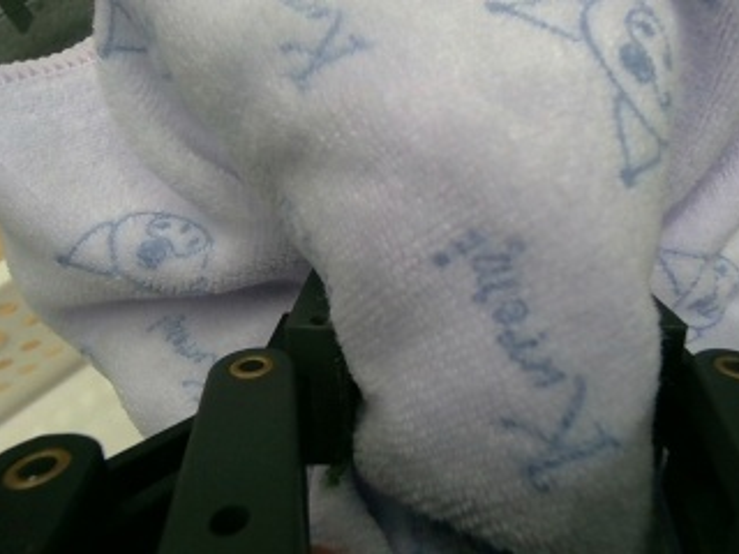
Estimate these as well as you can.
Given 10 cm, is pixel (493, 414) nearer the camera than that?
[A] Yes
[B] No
A
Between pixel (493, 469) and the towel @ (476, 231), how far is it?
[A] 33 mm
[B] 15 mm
A
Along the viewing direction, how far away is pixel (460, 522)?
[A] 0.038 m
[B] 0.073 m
B
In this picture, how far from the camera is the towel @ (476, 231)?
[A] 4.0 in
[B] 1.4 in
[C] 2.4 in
C
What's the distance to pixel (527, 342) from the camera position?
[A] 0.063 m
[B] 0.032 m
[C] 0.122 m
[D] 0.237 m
A
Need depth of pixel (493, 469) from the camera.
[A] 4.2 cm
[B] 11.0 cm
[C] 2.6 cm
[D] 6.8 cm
D
